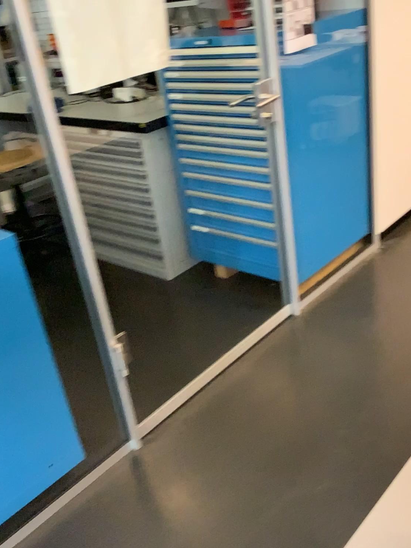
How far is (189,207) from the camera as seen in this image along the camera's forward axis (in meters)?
3.23

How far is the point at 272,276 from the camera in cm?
303

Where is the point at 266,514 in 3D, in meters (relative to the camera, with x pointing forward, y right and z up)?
(1.82, 0.19, -0.74)

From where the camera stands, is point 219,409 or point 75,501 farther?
point 219,409

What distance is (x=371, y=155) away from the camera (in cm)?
301

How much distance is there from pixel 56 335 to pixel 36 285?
0.58 meters

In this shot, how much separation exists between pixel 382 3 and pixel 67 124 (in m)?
1.80

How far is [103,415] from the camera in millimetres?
2331

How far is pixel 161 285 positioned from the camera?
328 cm

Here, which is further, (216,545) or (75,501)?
(75,501)

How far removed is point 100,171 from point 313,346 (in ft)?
5.38

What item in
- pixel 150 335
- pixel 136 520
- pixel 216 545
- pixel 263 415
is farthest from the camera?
pixel 150 335

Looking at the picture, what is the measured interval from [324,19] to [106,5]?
121 centimetres

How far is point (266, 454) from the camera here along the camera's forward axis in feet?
6.69

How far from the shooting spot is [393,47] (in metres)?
2.94

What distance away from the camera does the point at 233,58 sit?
101 inches

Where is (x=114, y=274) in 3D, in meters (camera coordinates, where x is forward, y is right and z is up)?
(3.53, -0.54, 0.00)

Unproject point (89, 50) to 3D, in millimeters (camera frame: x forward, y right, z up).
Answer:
(1691, -335, 646)

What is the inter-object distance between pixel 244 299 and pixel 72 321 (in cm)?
90

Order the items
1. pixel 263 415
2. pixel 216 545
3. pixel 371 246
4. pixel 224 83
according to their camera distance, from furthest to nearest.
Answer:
pixel 371 246 > pixel 224 83 > pixel 263 415 > pixel 216 545

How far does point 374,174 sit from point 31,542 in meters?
2.31

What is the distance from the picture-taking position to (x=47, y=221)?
3.95 m
